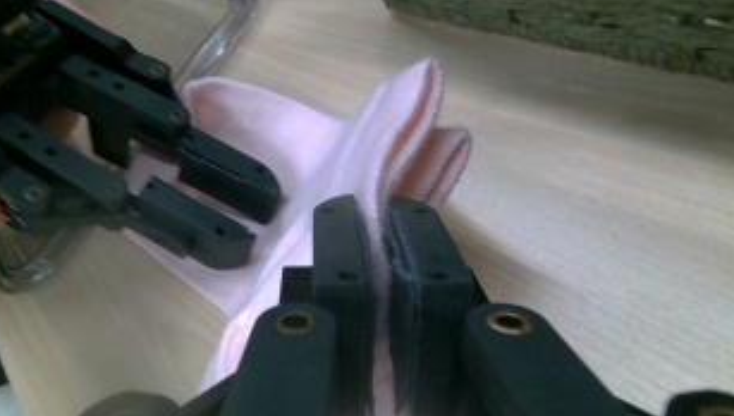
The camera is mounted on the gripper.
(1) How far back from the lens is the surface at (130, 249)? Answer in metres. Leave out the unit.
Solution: 0.22
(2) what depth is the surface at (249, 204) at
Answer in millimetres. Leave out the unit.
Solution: 185
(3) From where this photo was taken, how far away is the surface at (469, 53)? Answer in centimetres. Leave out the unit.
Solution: 19
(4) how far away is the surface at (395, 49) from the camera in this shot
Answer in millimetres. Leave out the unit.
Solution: 207
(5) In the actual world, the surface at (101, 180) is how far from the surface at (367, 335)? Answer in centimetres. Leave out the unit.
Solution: 12
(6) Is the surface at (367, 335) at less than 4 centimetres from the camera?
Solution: nope
